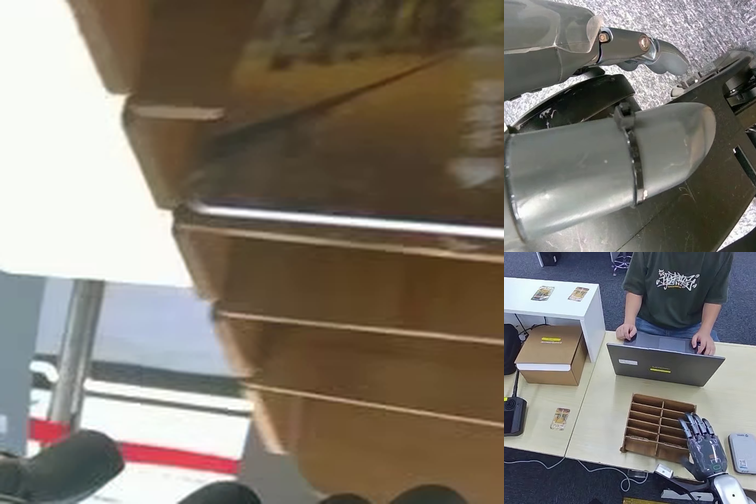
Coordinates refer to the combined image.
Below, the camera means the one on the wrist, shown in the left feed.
camera range to the spot at pixel x=235, y=5 = 6.0 inches
measured depth of the spot at pixel x=259, y=331 = 8.5 inches
camera-nearest of the spot at pixel x=329, y=224 and the spot at pixel x=338, y=382 = the spot at pixel x=329, y=224
the spot at pixel x=224, y=143 camera depth = 4.3 inches
the spot at pixel x=319, y=452 distance from lens = 9.3 inches
the spot at pixel x=259, y=331 distance from the spot at pixel x=292, y=347 = 0.3 inches
range to the spot at pixel x=292, y=347 = 8.5 inches
Distance (the spot at pixel x=338, y=382, the spot at pixel x=319, y=452) = 1.3 inches
